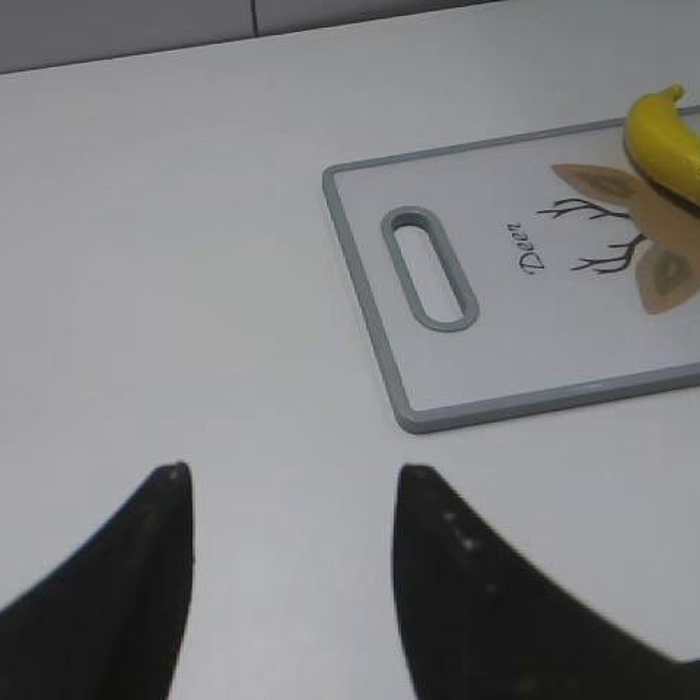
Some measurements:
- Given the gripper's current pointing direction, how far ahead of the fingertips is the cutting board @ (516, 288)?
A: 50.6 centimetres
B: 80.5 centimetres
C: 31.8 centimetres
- C: 31.8 centimetres
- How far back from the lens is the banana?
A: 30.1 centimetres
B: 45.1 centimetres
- B: 45.1 centimetres
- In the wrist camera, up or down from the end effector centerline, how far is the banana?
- Up 0.6 centimetres
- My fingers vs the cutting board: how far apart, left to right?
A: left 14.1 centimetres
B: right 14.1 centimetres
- B: right 14.1 centimetres
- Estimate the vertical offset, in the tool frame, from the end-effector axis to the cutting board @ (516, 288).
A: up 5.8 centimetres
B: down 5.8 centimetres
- B: down 5.8 centimetres
